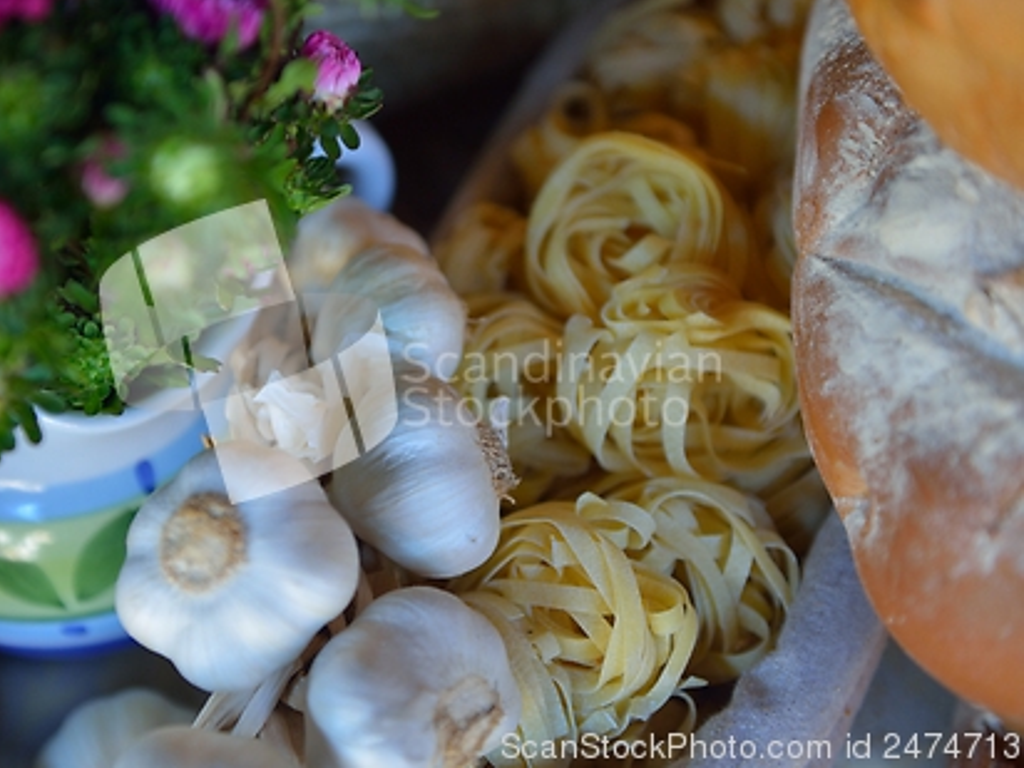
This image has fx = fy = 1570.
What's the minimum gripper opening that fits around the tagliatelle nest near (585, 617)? about 6.4 centimetres
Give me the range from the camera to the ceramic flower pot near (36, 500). about 40.4 centimetres
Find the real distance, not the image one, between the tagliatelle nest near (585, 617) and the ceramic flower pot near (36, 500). about 14.7 centimetres
